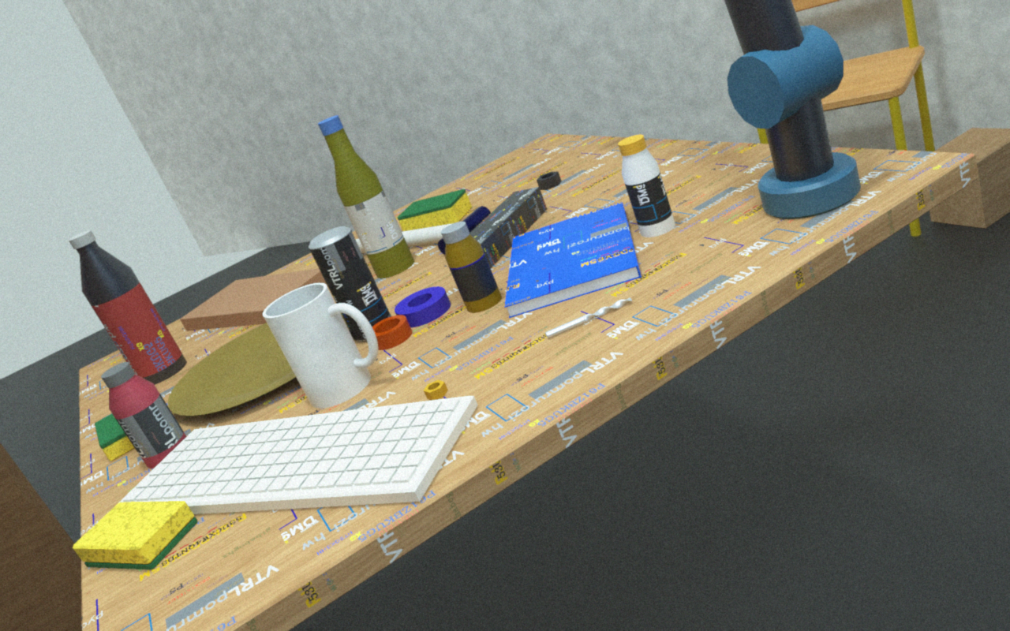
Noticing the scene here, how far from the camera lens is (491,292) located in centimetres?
94.8

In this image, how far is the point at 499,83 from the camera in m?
3.78

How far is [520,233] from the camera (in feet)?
3.72

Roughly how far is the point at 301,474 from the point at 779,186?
562 millimetres

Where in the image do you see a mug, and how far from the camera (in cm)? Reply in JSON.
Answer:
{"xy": [321, 344], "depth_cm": 84.4}

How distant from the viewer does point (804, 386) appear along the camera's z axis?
79.21 inches

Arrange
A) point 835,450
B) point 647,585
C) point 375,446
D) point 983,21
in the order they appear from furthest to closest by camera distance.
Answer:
point 983,21, point 835,450, point 647,585, point 375,446

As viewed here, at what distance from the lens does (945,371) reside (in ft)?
6.15

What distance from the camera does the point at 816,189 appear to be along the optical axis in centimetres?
84.2

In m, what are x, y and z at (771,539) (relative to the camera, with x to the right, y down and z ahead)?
(0.521, 0.439, 1.616)

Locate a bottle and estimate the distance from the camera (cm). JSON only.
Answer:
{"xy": [469, 269], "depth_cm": 93.0}

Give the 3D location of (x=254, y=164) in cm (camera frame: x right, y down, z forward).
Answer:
(-151.6, -91.5, 499.6)

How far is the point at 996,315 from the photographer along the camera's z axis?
1988mm

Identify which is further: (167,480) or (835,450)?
(835,450)

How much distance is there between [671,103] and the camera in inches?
133.85

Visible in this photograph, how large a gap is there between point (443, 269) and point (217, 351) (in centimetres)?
32.6

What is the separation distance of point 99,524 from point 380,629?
1144mm

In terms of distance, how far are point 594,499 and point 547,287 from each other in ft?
3.68

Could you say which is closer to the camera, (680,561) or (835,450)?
(680,561)
